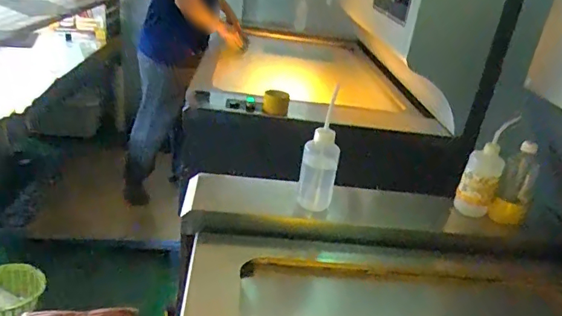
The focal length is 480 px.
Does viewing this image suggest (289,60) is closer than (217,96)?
No

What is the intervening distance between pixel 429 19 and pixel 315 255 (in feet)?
3.336

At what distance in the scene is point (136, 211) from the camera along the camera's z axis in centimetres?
224.6

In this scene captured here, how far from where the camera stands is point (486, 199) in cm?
110.3

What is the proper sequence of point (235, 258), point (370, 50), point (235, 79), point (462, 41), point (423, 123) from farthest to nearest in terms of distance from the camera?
point (235, 79) → point (370, 50) → point (423, 123) → point (462, 41) → point (235, 258)

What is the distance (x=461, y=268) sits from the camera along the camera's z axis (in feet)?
3.294

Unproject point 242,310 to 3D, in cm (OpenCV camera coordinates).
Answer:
(-8.0, 31.4, 98.9)

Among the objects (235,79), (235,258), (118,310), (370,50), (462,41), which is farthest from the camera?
(235,79)

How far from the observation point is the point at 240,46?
2854mm

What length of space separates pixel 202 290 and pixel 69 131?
1.075 m

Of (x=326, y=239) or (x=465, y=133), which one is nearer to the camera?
(x=326, y=239)

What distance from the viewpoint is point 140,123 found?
7.390ft

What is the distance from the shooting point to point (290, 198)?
1.093m

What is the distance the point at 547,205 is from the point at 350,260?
0.465 meters

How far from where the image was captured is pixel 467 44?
175.0 cm

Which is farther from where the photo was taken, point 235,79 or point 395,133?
point 235,79

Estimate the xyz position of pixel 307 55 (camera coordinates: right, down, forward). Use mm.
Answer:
(146, -568, 2679)

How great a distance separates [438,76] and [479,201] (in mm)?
833

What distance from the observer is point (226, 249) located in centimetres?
100.4

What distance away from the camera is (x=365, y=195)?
66.14 inches

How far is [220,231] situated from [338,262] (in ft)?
0.817

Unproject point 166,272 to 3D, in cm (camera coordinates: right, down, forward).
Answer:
(-54.4, 54.4, 229.6)

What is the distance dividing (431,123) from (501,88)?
39.3 cm
